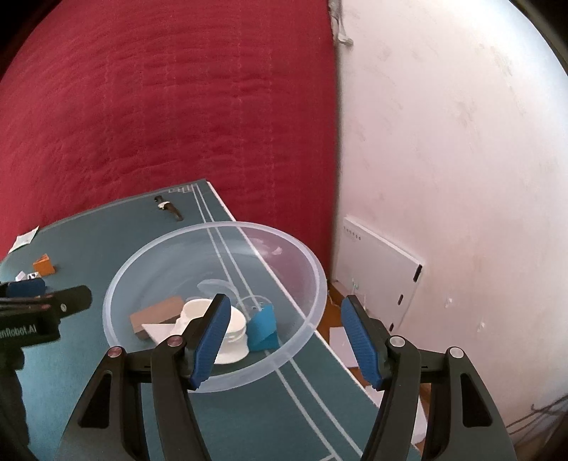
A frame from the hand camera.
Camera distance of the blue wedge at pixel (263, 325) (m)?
roughly 0.166 m
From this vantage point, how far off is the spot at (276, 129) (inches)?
roughly 25.8 in
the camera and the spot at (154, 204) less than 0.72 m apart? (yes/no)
yes
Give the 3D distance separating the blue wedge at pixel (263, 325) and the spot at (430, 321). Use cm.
roughly 68.9 cm
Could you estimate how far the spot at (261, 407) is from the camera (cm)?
roughly 12.6 cm
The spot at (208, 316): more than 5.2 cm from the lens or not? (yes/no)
yes
